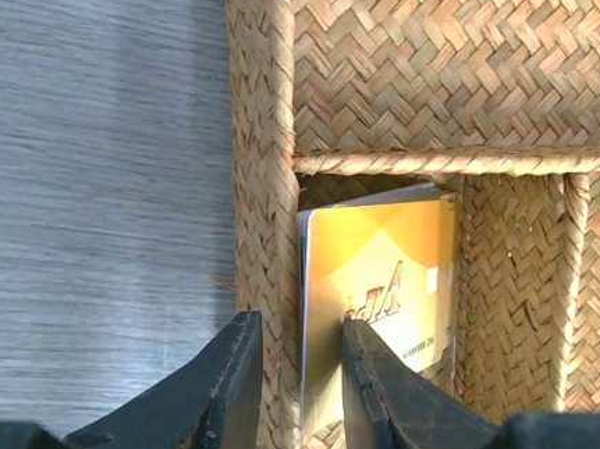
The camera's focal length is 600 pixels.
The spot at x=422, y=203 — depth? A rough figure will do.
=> 184 millimeters
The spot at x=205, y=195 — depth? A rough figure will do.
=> 197 millimeters
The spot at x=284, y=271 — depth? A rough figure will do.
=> 144 millimeters
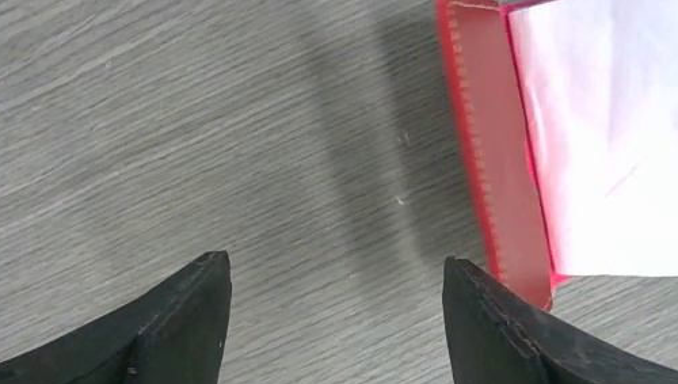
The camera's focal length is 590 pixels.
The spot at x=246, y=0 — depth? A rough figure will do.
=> 201 millimeters
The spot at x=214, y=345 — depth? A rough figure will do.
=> 133 millimeters
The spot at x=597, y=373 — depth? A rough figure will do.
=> 74 millimeters
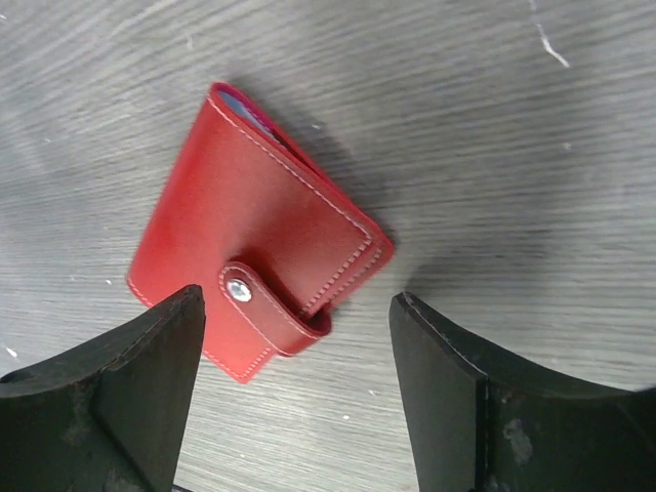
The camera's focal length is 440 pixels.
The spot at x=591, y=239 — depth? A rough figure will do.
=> 120 millimeters
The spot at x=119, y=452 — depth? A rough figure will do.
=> 78 millimeters
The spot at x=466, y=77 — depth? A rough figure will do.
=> 116 millimeters
